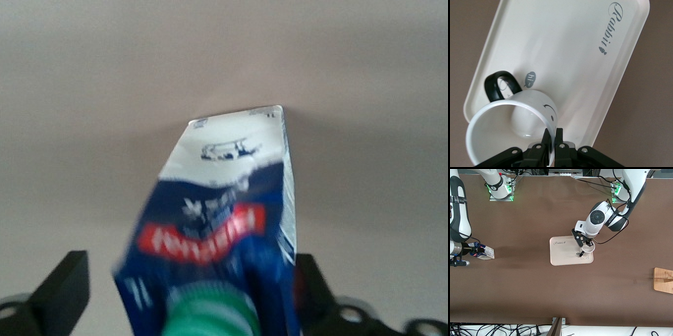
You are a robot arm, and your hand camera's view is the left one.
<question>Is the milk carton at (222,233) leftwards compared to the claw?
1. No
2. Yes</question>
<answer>1</answer>
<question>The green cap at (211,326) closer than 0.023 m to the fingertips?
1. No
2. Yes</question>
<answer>1</answer>
